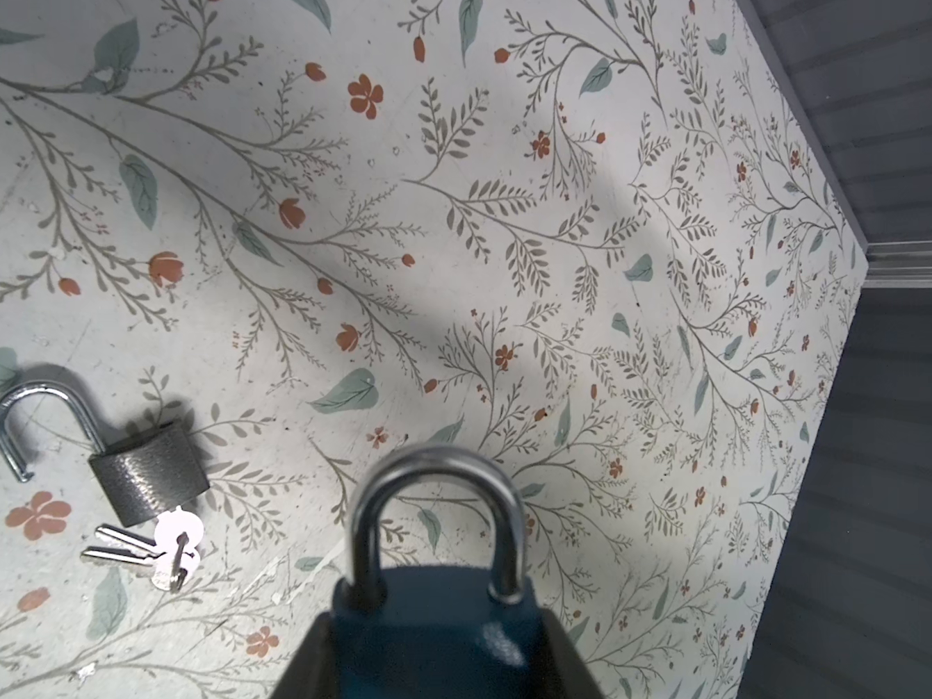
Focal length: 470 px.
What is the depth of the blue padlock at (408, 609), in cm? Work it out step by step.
Real size ≈ 3.6 cm
Endpoints: (332, 609), (538, 609)
Apparent size = 538 - 332 = 206 px
Distance = focal length * real size / apparent size = 470 * 3.6 / 206 = 8.2 cm
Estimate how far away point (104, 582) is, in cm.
18.1
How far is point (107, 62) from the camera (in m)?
0.160
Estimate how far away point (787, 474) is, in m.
0.502
